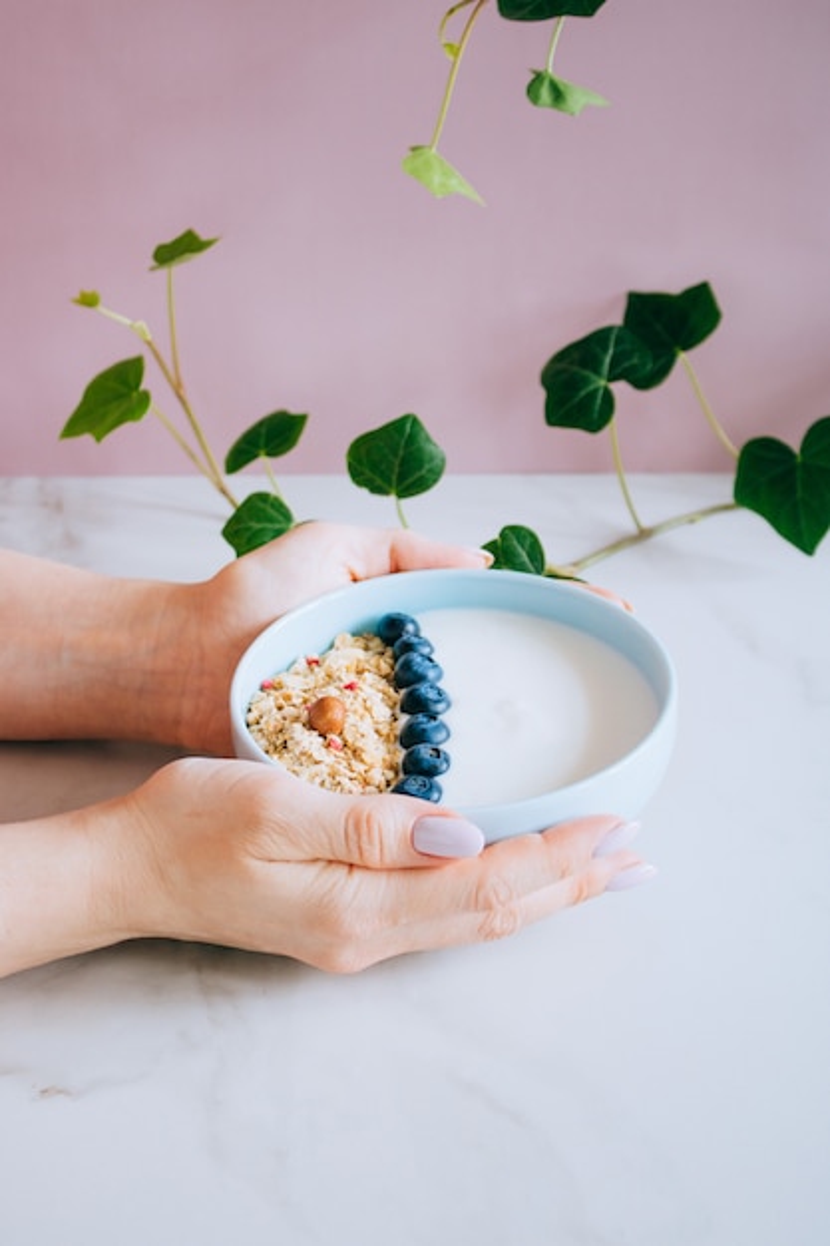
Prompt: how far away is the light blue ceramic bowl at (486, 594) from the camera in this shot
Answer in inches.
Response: 28.6 inches

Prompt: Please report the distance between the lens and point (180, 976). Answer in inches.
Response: 25.3 inches

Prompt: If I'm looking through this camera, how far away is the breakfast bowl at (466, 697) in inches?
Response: 26.6 inches

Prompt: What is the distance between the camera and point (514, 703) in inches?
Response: 26.4 inches

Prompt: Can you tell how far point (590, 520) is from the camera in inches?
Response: 37.3 inches

